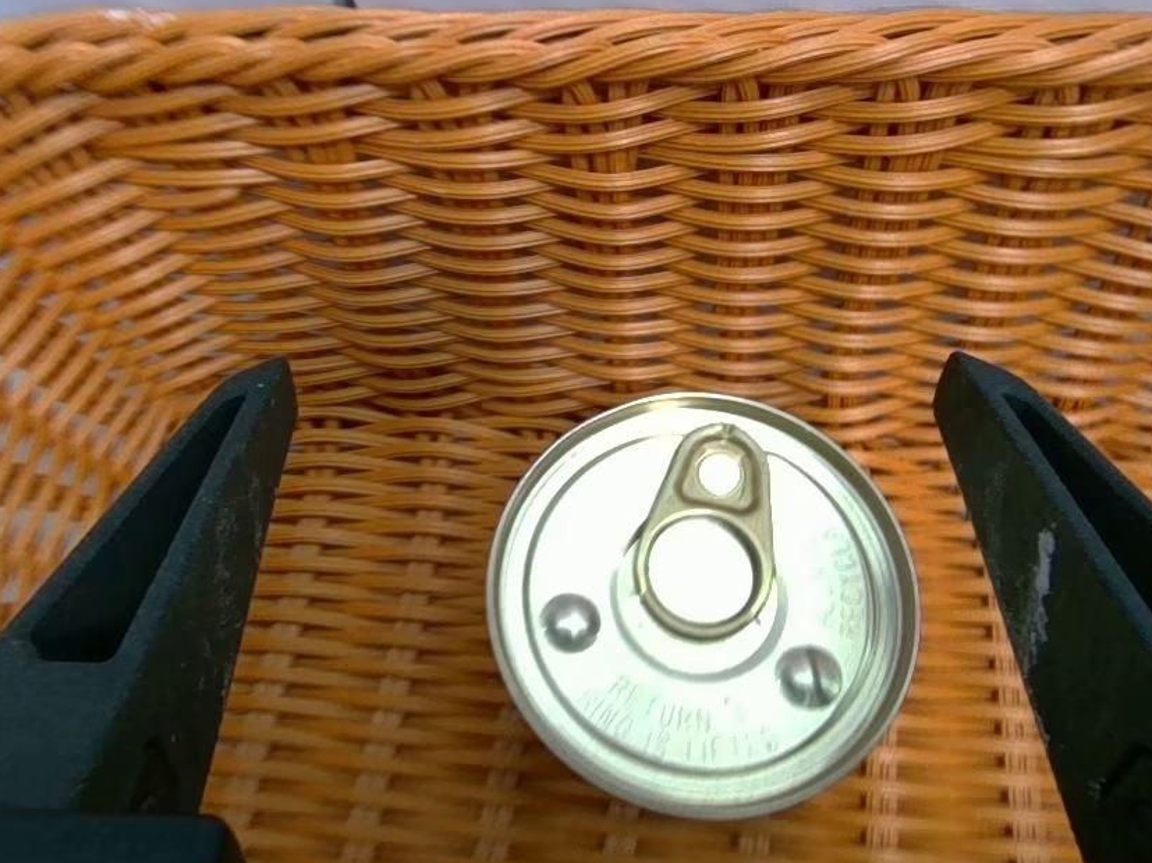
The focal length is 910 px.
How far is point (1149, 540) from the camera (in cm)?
8.9
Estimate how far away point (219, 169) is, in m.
0.169
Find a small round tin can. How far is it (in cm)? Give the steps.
Location: (702, 574)
Edges: (488, 606), (918, 606)
Size in the image = 918 - 488 = 430 px
Real size ≈ 6.8 cm
Depth = focal length · real size / size in the image = 910 · 6.8 / 430 = 14.4 cm
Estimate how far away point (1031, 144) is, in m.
0.147
